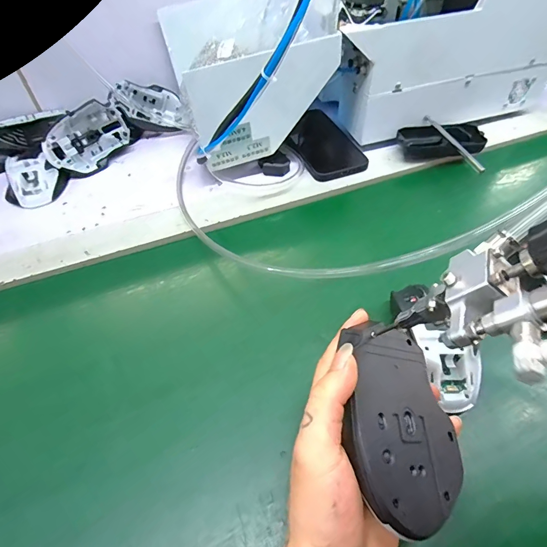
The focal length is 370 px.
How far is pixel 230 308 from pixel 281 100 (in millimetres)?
250

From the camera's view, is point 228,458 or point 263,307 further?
point 263,307

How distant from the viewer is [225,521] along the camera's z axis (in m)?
0.263

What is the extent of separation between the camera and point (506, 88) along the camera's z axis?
1.737 ft

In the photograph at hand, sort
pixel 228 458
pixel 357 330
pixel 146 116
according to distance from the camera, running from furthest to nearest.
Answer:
pixel 146 116, pixel 228 458, pixel 357 330

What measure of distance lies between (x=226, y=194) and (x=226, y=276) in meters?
0.125

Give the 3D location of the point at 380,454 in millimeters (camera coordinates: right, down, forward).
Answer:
(57, 96, 197)

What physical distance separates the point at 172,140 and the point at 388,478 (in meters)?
0.508

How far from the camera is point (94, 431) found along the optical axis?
312 mm

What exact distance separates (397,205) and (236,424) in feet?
1.104

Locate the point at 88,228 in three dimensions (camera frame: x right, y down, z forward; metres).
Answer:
(-0.223, -0.054, 0.447)

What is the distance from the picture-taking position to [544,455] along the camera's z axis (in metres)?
0.288

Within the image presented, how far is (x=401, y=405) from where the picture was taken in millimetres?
221

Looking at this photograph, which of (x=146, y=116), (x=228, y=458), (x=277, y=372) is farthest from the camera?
(x=146, y=116)

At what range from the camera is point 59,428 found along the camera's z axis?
317 mm

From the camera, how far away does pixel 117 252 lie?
0.424m

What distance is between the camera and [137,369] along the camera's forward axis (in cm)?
34.6

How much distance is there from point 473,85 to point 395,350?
17.54 inches

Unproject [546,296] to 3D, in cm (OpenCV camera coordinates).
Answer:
(10.1, 0.9, 13.8)

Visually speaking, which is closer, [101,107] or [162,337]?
[162,337]

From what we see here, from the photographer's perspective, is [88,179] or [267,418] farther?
[88,179]

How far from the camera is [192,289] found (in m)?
0.406

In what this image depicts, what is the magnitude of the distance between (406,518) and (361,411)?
53 millimetres
